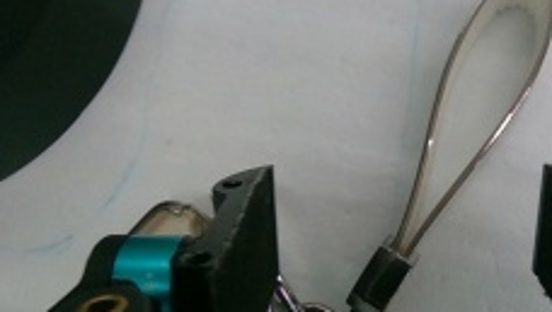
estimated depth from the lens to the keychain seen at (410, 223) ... 12.4 cm
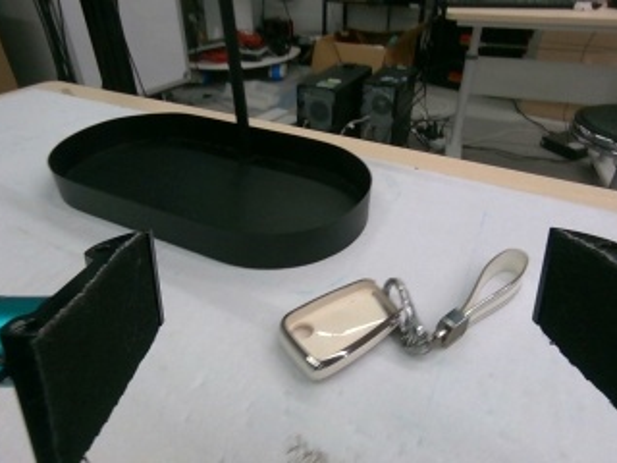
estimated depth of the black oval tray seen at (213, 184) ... 37.4 cm
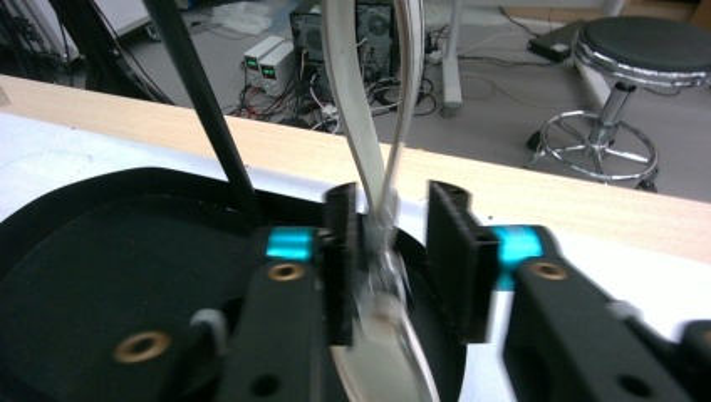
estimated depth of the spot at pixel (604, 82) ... 149.8 cm
